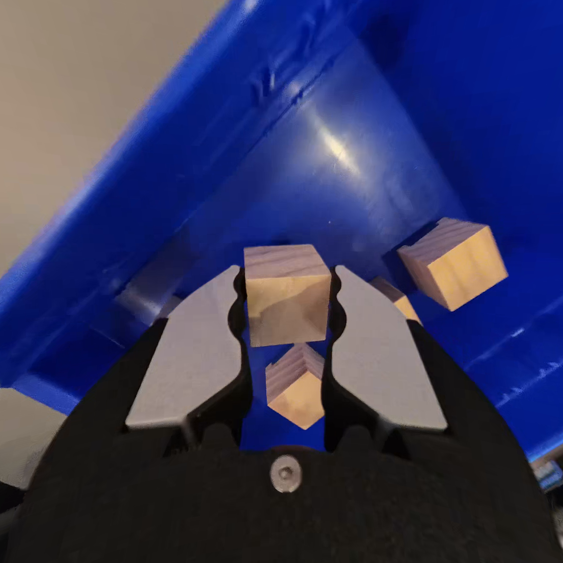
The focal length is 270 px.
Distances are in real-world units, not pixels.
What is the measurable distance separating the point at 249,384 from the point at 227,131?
0.302 feet

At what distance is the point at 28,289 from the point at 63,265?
11 mm

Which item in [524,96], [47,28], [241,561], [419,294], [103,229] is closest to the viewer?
[241,561]

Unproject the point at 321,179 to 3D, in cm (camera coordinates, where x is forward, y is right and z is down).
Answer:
(17.0, 2.6, -6.5)

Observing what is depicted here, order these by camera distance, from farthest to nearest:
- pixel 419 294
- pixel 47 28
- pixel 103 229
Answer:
1. pixel 419 294
2. pixel 47 28
3. pixel 103 229

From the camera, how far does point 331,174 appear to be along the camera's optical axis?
0.556 feet

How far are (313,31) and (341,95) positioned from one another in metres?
0.070

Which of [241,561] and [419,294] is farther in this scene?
[419,294]

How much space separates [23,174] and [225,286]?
0.146 m

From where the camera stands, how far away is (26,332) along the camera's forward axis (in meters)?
0.107

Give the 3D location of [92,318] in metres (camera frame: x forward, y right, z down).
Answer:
(0.178, -0.123, 0.025)

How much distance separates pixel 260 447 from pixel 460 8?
30.5 cm

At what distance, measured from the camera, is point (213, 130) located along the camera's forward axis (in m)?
0.093

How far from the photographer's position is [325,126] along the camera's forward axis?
0.160 meters

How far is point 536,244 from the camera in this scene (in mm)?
174

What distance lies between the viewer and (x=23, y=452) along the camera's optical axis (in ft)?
0.748

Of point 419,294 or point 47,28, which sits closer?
point 47,28

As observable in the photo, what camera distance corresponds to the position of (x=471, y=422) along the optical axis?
0.059m

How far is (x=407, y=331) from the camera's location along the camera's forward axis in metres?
0.086

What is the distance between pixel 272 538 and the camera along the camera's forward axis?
4.1 cm

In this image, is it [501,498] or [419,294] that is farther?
[419,294]

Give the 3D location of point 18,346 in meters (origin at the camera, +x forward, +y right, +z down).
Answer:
(0.111, -0.106, 0.026)

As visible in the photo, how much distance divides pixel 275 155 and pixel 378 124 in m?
0.064
